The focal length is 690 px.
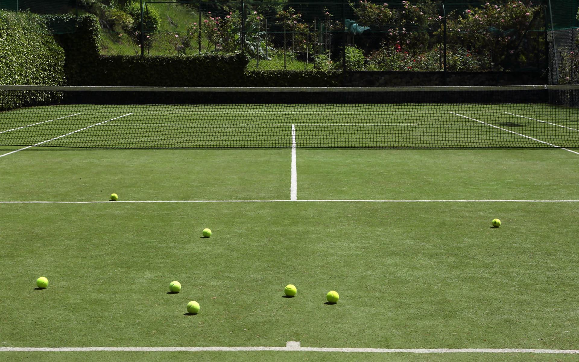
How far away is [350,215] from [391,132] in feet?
32.4

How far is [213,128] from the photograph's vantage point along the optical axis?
18969 mm

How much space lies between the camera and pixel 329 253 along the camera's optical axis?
6750 millimetres

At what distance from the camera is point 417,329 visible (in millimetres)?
4793

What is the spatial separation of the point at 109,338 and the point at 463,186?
682 cm

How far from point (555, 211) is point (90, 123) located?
49.0 feet

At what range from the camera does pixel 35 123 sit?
19.7 meters

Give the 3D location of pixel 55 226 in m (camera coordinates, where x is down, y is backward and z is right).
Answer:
(0.52, -7.92, -2.68)

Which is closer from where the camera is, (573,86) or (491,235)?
(491,235)

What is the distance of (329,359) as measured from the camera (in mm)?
4305

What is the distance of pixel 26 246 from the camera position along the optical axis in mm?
7043

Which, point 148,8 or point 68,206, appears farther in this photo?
point 148,8

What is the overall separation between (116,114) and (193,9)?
1109cm

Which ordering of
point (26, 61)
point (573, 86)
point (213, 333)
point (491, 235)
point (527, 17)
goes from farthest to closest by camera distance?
point (527, 17) → point (26, 61) → point (573, 86) → point (491, 235) → point (213, 333)

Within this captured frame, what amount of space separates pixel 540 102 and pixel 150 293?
26.3m

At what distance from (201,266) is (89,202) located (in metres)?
3.48

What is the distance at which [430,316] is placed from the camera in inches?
199

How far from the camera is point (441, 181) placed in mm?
10688

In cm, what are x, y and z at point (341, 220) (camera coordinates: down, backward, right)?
(47, -812, 62)

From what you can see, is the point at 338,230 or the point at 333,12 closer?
the point at 338,230

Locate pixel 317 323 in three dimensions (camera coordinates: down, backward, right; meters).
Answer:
(1.02, -4.91, 0.20)

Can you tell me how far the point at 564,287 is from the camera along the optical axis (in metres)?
5.68

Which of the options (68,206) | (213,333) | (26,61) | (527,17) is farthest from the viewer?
(527,17)
